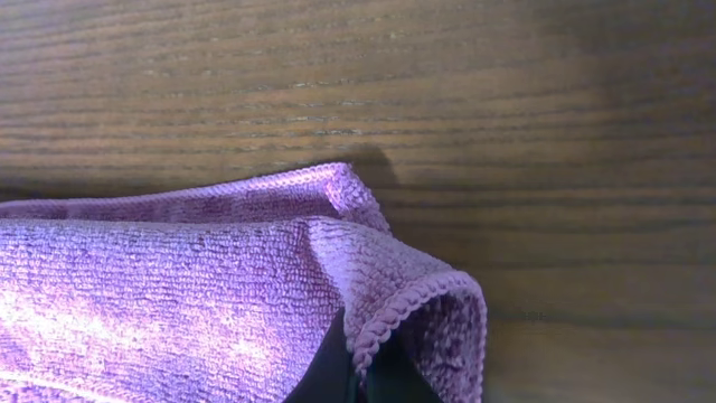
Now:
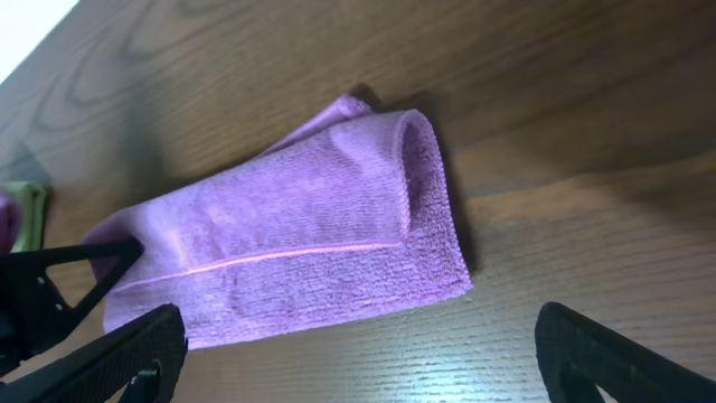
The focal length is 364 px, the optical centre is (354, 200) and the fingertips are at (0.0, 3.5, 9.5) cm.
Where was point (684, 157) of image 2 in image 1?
out of view
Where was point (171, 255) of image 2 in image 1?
out of view
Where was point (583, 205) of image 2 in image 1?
out of view
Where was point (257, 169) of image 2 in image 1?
[140, 246]
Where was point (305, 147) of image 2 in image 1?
[257, 237]
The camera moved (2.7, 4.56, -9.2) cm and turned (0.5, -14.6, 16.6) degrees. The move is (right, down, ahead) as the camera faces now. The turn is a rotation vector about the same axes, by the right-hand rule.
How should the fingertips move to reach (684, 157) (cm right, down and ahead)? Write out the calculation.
In image 1: out of view, so can't triangulate
Depth by eye: about 14.1 cm
Right of the camera = (x - centre x) * depth / focal length = (684 - 354) * 14.1 / 364 = 12.8 cm
Down from the camera = (y - centre y) * depth / focal length = (157 - 200) * 14.1 / 364 = -1.7 cm
Offset = (right, down, depth) - fingertips = (12.8, -1.7, 14.1) - (0.0, 3.5, 9.5) = (12.8, -5.2, 4.6) cm
Between the fingers? no
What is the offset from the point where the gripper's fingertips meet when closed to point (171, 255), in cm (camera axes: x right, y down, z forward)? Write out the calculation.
In image 1: out of view, so can't triangulate
Depth by eye: about 26.6 cm
Right of the camera: about -13.5 cm
Down from the camera: about 4.1 cm
Offset = (right, down, depth) - fingertips = (-13.5, 4.1, 26.6) - (0.0, 3.5, 9.5) = (-13.5, 0.6, 17.1) cm
Between the fingers? no
